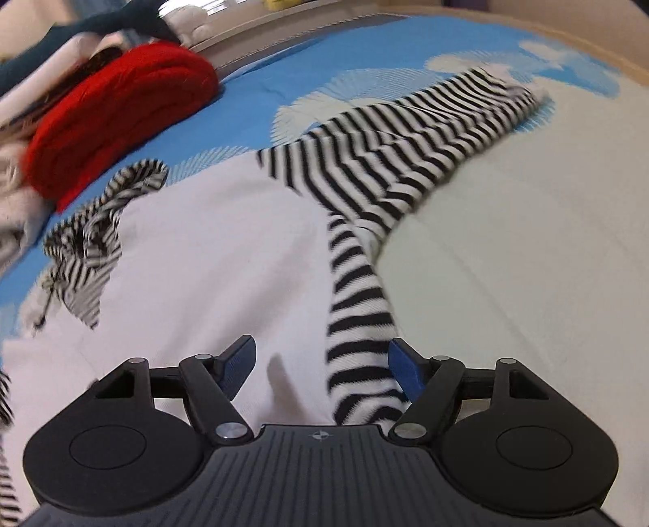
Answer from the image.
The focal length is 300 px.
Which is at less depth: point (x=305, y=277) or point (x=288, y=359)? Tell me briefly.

Weighing point (x=305, y=277) against point (x=288, y=359) for camera distance, the nearer is point (x=288, y=359).

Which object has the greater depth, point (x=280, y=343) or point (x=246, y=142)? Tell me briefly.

Given point (x=280, y=343) and point (x=246, y=142), the farther one from the lens is point (x=246, y=142).

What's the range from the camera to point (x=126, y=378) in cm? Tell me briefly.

The camera sees point (x=126, y=378) at a depth of 7.4 cm.

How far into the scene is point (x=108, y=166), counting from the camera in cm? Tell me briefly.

The range from the camera to point (x=108, y=166) is 54.7 cm.

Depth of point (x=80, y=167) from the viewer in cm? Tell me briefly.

Measured from the camera, point (x=80, y=167) is 51.1 cm away.

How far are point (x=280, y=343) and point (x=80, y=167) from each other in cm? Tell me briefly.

Straight-line distance, point (x=280, y=343) to point (x=80, y=167): 70.5 cm.

